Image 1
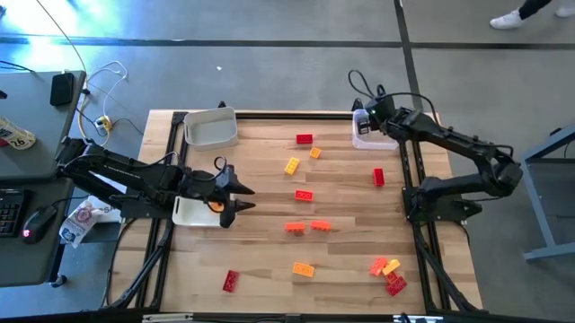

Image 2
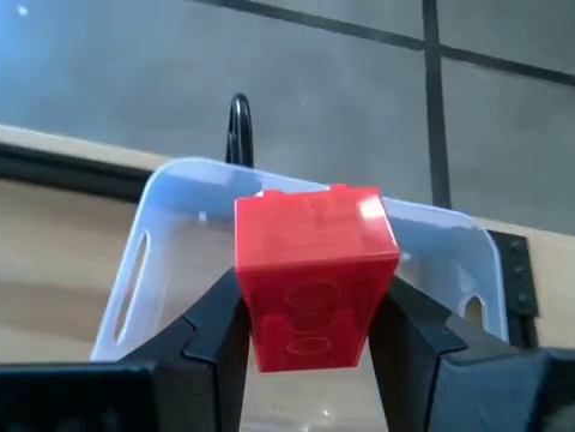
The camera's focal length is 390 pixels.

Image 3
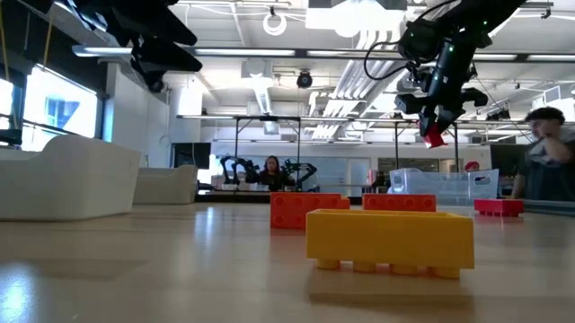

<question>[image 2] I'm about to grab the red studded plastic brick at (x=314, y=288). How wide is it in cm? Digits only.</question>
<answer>3.0</answer>
